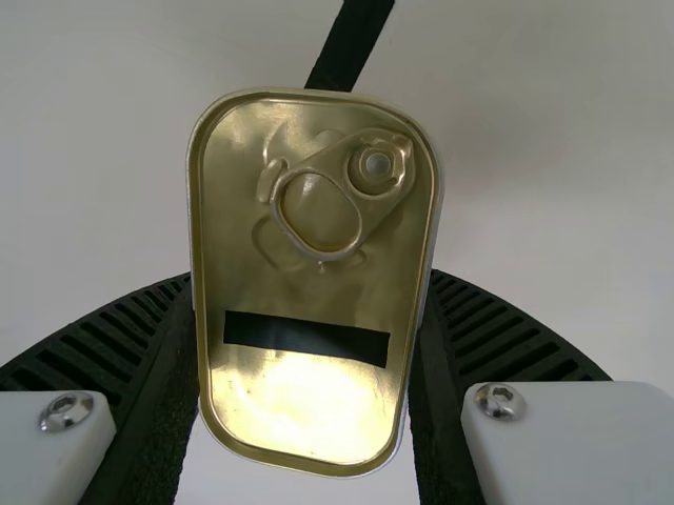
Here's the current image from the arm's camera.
**Question:** how long the tin in real life
Report lengths in m. A rough figure will do.
**Answer:** 0.09 meters

**Question:** Planning a pinch grasp: is the tin narrower than the 0.07 meters finger gap? Reply YES or NO.
**Answer:** YES

**Question:** What's the depth to the tin, in m? A rough figure will do.
**Answer:** 0.09 meters

